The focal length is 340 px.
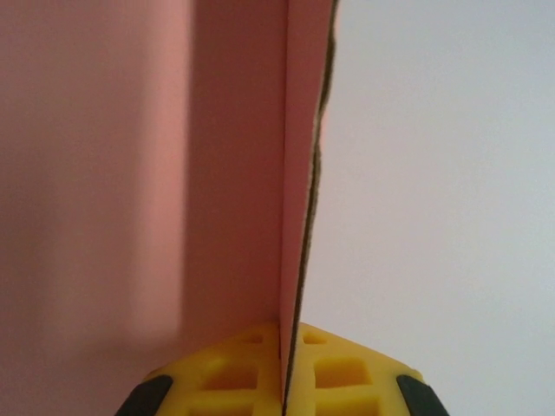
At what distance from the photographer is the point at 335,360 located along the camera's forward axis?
0.233ft

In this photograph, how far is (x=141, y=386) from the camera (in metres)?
0.06

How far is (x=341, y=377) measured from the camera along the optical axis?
7.1 cm

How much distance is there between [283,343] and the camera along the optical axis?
0.243ft

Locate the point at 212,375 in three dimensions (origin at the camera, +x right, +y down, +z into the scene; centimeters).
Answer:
(-1.4, 3.5, 7.1)

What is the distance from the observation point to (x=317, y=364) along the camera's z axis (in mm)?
70

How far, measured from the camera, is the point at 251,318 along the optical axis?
10.2cm

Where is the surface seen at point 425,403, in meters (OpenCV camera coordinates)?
(0.024, 0.033, 0.056)

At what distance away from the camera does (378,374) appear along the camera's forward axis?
2.53 inches

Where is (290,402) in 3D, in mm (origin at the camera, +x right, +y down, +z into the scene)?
(2, 33, 58)

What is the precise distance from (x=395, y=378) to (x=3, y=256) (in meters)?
0.10

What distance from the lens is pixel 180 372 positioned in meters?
0.07

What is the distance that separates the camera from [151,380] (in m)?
0.06
